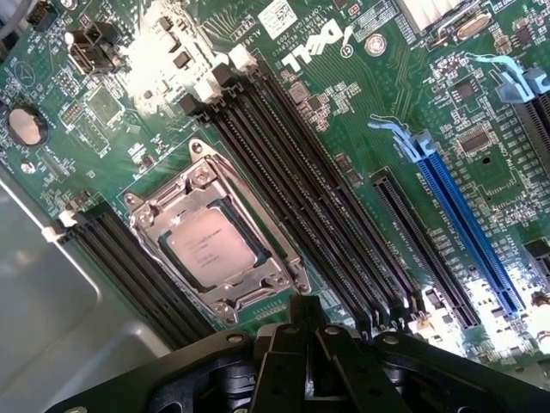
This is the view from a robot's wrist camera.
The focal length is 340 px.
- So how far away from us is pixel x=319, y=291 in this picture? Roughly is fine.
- 7 inches.
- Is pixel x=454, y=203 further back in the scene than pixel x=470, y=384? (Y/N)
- Y.
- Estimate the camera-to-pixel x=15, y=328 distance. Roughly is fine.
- 7 inches.
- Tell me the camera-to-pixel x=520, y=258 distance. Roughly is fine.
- 6 inches.
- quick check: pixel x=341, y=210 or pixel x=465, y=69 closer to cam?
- Pixel x=465, y=69.
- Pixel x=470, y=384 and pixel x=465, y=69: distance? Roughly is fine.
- 4 inches.
